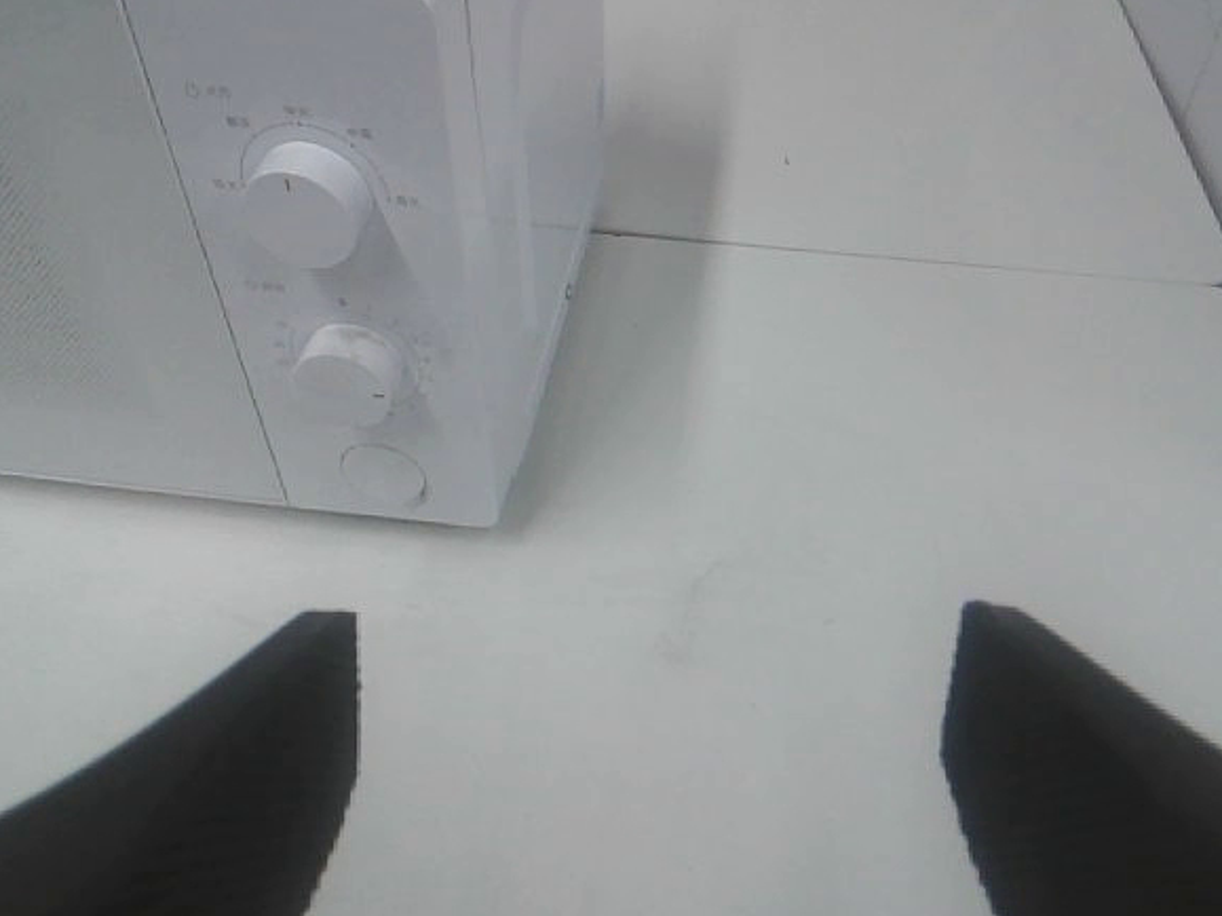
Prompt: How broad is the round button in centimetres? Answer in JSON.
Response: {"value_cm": 3.5}

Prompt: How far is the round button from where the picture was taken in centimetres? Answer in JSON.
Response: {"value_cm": 42.9}

